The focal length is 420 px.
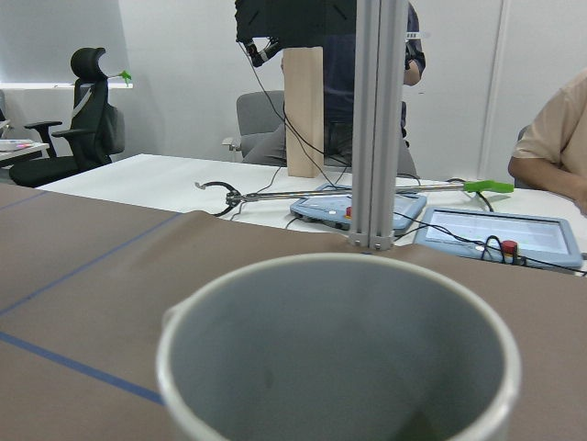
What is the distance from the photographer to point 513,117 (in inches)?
88.58

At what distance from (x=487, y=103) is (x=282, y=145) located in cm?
128.9

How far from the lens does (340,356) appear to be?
0.134 m

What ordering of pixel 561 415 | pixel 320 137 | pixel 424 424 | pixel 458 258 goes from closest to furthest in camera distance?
pixel 424 424 < pixel 561 415 < pixel 458 258 < pixel 320 137

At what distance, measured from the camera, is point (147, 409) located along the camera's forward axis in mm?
395

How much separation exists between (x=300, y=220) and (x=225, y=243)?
0.366 m

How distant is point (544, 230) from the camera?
890mm

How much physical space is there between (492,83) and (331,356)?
2.446m

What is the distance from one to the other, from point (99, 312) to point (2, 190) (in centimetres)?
70.5

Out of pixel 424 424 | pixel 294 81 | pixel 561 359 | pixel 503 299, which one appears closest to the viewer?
pixel 424 424

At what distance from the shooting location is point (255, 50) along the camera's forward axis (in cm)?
144.3

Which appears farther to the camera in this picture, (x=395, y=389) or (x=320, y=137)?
(x=320, y=137)

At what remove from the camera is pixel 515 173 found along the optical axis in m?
1.296

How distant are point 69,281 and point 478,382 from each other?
2.086 ft

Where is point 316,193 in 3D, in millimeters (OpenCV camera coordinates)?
(58, -67, 1111)

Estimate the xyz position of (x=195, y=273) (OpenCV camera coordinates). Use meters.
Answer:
(-0.146, 0.080, 0.627)

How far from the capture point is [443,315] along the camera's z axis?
115mm

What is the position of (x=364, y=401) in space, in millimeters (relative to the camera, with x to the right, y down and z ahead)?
(22, 58, 135)

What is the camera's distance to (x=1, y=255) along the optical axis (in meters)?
0.705

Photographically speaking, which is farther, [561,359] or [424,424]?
[561,359]

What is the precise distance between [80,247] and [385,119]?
540mm

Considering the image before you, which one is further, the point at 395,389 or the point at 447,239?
the point at 447,239

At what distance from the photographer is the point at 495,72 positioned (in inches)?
86.34
